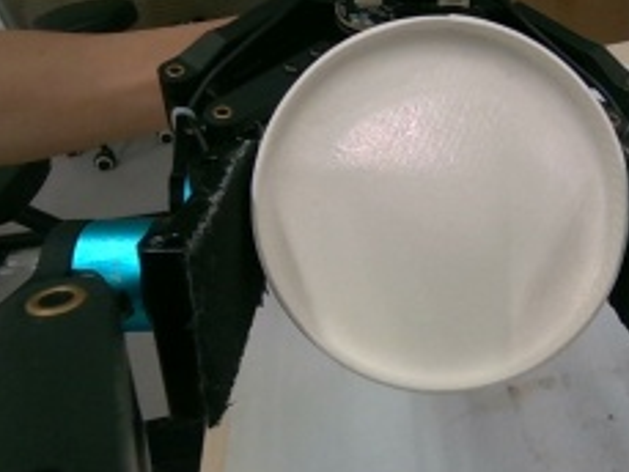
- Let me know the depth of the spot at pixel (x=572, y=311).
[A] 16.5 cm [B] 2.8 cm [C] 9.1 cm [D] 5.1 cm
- C
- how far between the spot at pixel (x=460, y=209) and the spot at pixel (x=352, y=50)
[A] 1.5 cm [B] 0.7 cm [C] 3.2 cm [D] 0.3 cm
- C
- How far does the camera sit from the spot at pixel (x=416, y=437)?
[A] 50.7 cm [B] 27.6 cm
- B
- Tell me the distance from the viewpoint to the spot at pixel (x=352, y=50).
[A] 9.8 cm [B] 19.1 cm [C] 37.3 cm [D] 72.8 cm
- A
